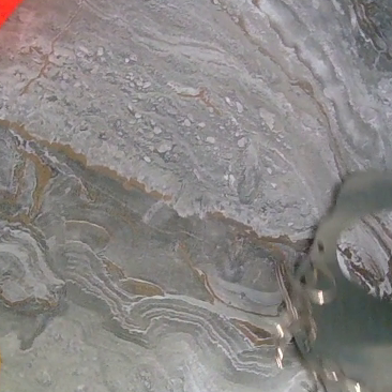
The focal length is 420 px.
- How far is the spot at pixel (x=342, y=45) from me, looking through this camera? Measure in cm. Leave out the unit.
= 23.6
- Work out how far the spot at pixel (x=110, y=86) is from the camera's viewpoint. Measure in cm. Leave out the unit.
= 16.5
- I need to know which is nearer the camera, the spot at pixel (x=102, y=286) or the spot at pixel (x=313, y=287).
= spot at pixel (x=102, y=286)
